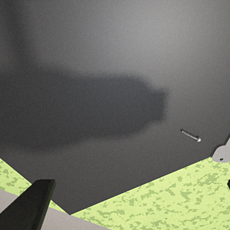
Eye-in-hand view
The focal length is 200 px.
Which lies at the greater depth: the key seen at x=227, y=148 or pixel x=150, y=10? the key seen at x=227, y=148
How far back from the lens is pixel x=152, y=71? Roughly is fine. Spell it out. eighteen centimetres
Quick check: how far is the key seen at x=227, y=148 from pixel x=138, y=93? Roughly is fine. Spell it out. twelve centimetres
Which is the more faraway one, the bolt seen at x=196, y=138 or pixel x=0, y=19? the bolt seen at x=196, y=138
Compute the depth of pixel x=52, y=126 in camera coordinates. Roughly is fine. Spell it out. twenty-one centimetres
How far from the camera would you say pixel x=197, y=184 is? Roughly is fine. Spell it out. twenty-five centimetres
